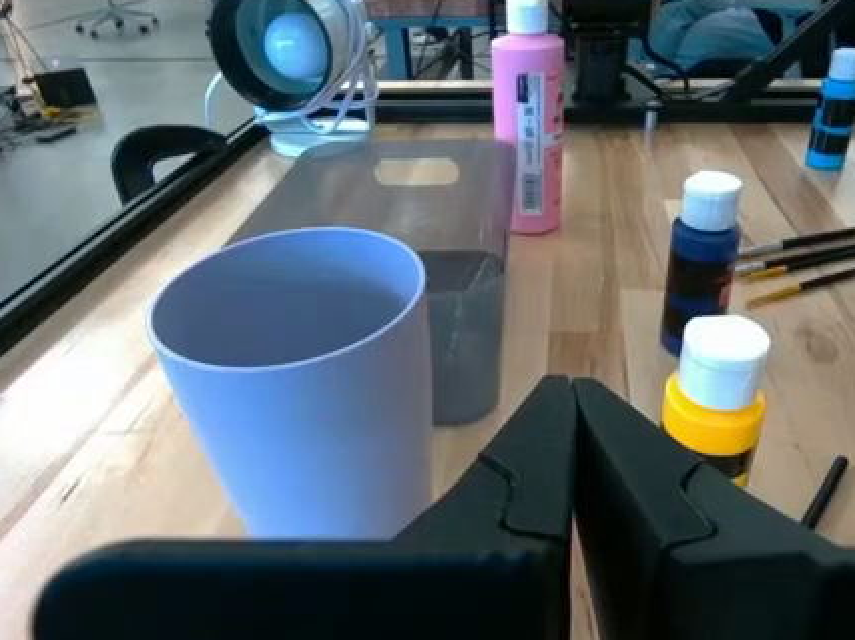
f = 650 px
[request] If this photo is mirrored horizontally, which side of the yellow-orange bottle at (713, 412) will the pink bottle at (530, 49) be on, left or right?
[reply] right
[request] Looking at a see-through print of this image from behind, is the pink bottle at (530, 49) to the left or right of the yellow-orange bottle at (713, 412)?
[reply] right
[request] Using a camera frame where z increases straight out from the lens, is the z value of the yellow-orange bottle at (713, 412) larger than that of the pink bottle at (530, 49)?
[reply] no
